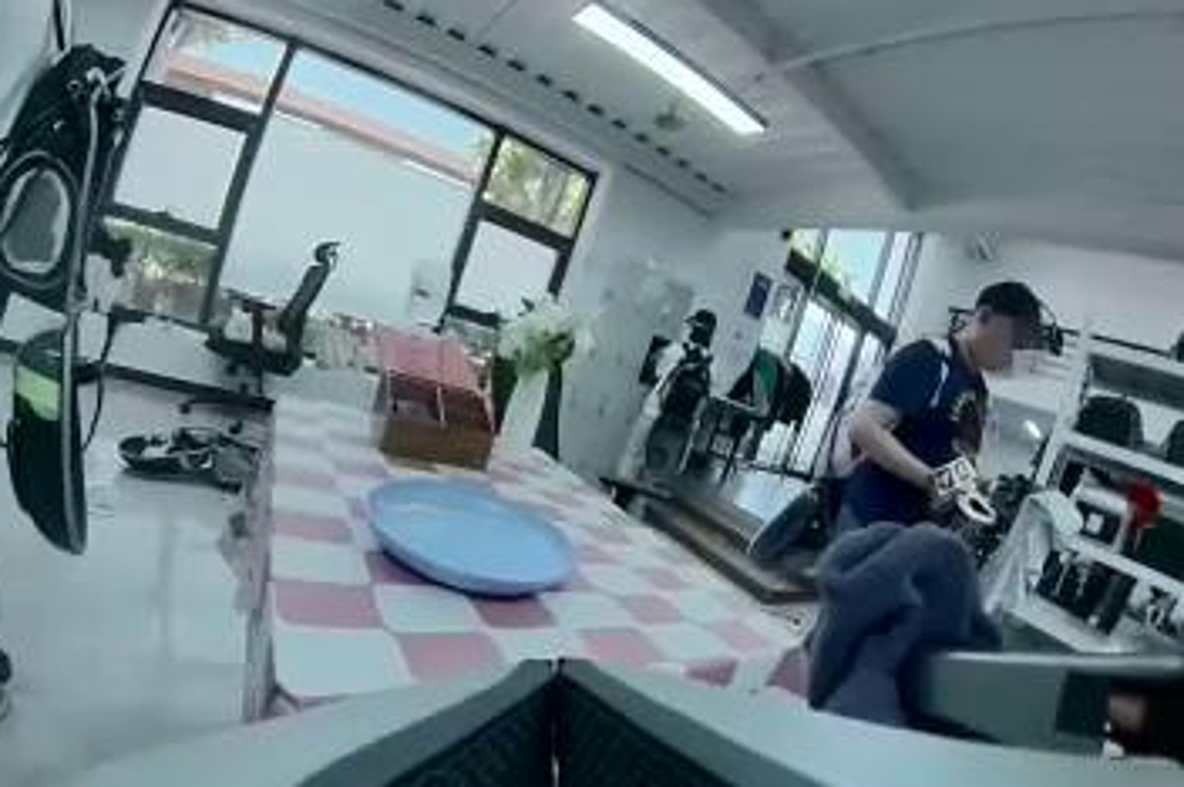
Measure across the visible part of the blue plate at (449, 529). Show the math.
Real size ≈ 24.3 cm
Opposite edges: (366, 504), (567, 571)
Apparent size = √((567 − 366)² + (571 − 504)²) = 212 px
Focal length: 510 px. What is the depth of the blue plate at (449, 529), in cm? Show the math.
Depth = focal length × real size / apparent size = 510 × 24.3 / 212 = 58.5 cm
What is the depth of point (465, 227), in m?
3.767
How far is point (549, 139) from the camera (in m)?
3.744
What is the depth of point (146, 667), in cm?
99.8
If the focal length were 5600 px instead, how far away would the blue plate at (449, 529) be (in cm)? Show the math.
Depth = focal length × real size / apparent size = 5600 × 24.3 / 212 = 641.9 cm
